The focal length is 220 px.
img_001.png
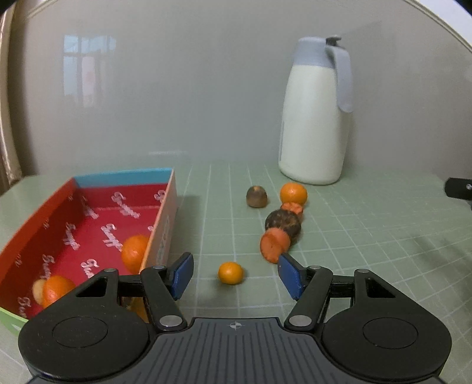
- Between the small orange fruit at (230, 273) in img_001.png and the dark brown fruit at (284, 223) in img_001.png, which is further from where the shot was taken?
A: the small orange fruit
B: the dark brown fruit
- B: the dark brown fruit
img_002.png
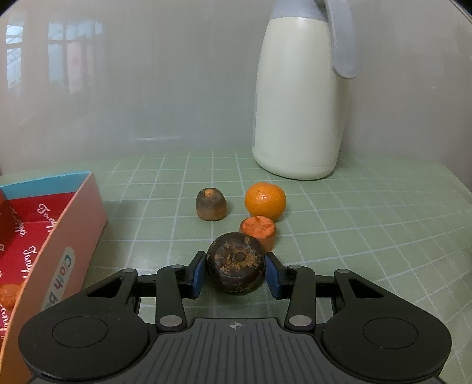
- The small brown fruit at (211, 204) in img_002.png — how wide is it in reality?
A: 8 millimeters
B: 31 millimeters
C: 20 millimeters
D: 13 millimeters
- B: 31 millimeters
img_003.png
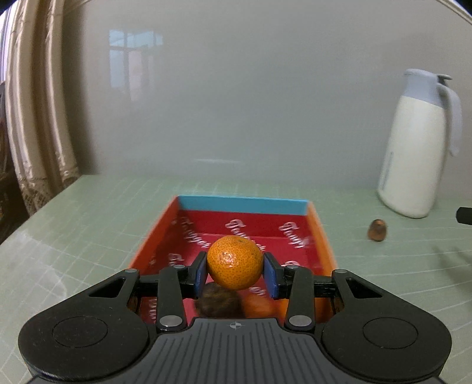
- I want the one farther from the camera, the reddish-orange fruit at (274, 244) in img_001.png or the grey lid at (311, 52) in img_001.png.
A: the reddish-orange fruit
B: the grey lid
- B: the grey lid
